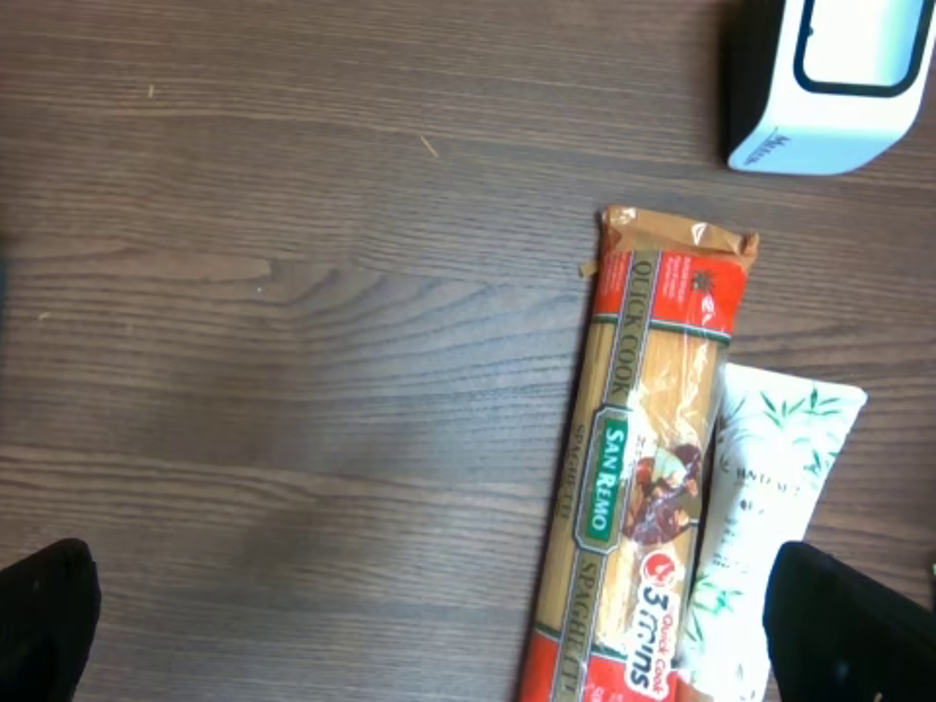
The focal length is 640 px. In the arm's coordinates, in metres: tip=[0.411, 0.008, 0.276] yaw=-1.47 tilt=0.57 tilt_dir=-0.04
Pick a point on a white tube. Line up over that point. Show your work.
White tube: pixel (786, 416)
Going straight down, the gripper lands at: (379, 459)
Offset right in the picture ≈ 0.231 m
Offset up in the picture ≈ 0.028 m
Picture right, in the arm's axes = (cos(yaw), sin(yaw)) = (cos(-1.47), sin(-1.47)) = (0.101, -0.995)
Picture up, in the arm's axes = (-sin(yaw), cos(yaw)) = (0.995, 0.101)
Move = offset right × picture right + offset up × picture up = 0.231 × (0.101, -0.995) + 0.028 × (0.995, 0.101) = (0.051, -0.227) m
Goal = tip + move = (0.411, 0.008) + (0.051, -0.227) = (0.462, -0.219) m
Distance to move = √(0.051² + (-0.227)²) = 0.233 m
Lined up before moving (within 0.02 m)? 0.233 ≥ 0.02, so no
